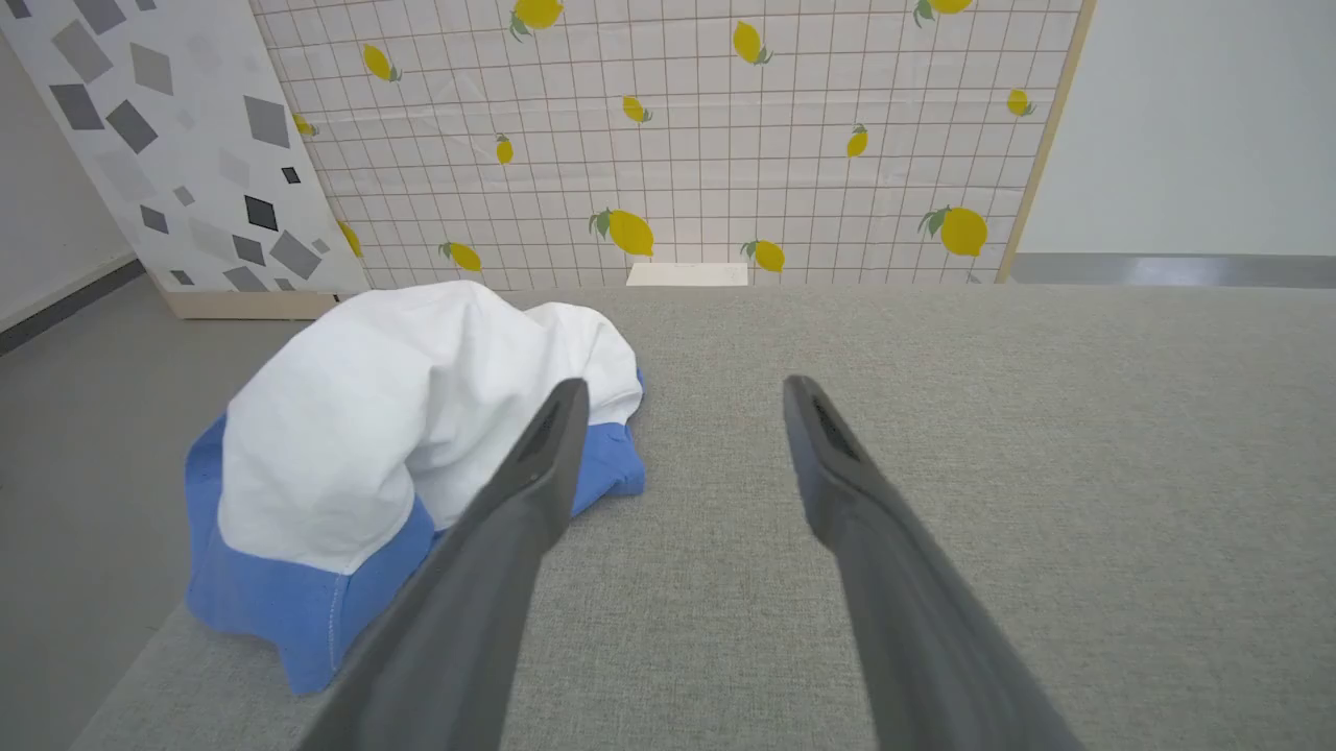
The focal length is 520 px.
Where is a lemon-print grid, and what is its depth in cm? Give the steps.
Location: (735, 173)
Endpoints: (308, 144), (1038, 144)
Apparent span = 1038 − 308 = 730 px
Real span ≈ 126.2 cm
Depth = focal length × real span / apparent span = 520 × 126.2 / 730 = 89.9 cm
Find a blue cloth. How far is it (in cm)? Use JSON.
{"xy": [280, 601], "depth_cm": 20.1}
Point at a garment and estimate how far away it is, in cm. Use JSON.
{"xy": [346, 460], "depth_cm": 19.4}
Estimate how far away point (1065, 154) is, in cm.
98.4
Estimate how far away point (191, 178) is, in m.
0.98
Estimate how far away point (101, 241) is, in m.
1.35
